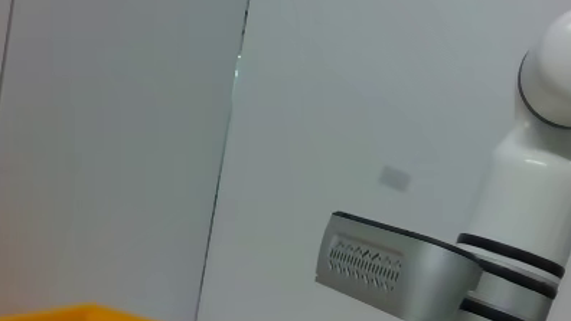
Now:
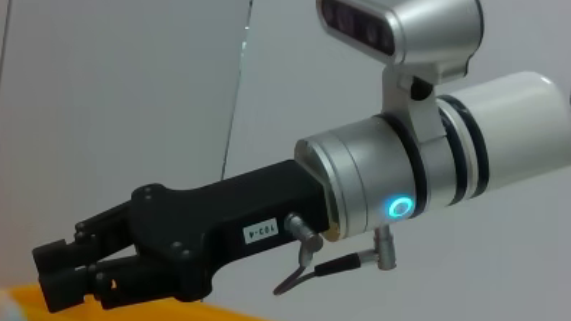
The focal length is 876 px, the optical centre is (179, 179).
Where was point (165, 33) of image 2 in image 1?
[158, 68]
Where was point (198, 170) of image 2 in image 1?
[191, 201]
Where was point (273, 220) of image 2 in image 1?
moved
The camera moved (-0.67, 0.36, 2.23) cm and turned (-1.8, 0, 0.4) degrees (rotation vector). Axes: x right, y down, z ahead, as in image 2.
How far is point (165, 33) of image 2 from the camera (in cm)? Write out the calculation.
Same point in image 1: (158, 68)
Lens distortion: small
Without the rotation = (158, 68) rotated by (1.8, 0, -0.4) degrees = (157, 40)
Parallax in x = 157 - 165 = -8 px, too small to triangulate
Depth ~ 80.8 cm
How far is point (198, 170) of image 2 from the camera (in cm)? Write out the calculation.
Same point in image 1: (191, 201)
Lens distortion: small
Without the rotation = (191, 201) rotated by (1.8, 0, -0.4) degrees = (191, 173)
Parallax in x = 191 - 198 = -7 px, too small to triangulate
Depth ~ 92.3 cm
